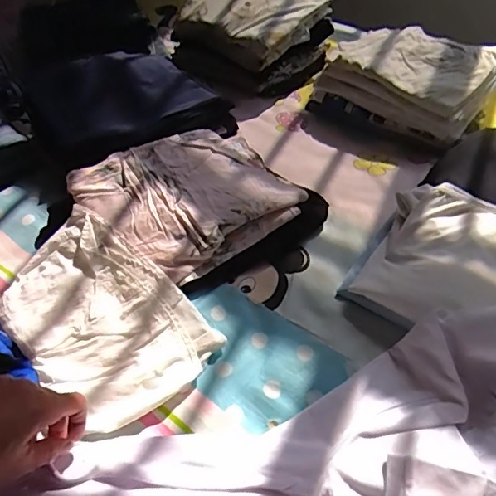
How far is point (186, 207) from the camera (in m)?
0.774
